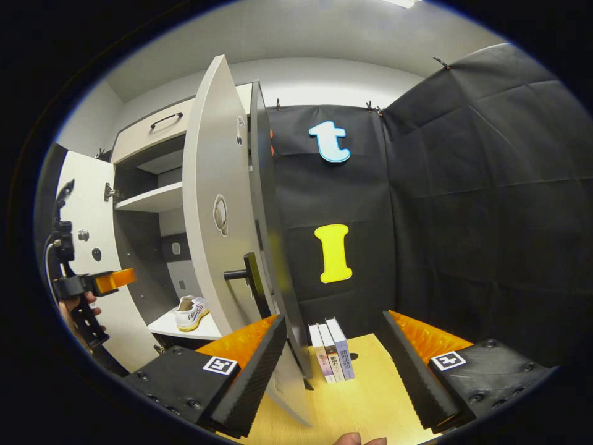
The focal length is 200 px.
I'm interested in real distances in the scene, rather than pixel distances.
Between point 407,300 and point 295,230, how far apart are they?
77.9 centimetres

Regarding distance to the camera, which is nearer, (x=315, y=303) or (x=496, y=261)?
(x=496, y=261)

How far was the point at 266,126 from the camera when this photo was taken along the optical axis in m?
0.597

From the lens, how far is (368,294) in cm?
99.8

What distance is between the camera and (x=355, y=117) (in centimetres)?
103.9

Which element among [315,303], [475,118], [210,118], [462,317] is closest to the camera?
[210,118]

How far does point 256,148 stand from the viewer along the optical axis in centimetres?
41.9

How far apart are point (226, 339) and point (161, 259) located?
0.790 m

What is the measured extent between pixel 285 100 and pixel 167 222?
1.013m

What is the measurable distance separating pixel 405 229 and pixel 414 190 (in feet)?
0.811

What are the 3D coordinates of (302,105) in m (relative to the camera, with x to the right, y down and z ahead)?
(0.006, -0.813, 1.025)

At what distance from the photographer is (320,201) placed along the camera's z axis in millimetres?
986

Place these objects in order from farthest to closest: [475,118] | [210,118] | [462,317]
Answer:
1. [462,317]
2. [475,118]
3. [210,118]

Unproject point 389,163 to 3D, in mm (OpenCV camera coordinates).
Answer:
(533, -401, 1025)

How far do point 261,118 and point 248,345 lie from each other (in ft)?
1.906

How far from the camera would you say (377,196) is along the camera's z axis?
101.6cm

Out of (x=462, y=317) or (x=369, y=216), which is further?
(x=369, y=216)

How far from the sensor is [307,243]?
0.973 meters

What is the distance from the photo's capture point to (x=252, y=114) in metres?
0.425

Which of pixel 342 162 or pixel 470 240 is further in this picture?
pixel 342 162

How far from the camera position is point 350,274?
38.90 inches

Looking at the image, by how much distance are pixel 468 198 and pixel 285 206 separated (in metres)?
0.810

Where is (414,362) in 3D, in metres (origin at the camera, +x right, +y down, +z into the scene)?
(0.051, 0.076, 0.058)
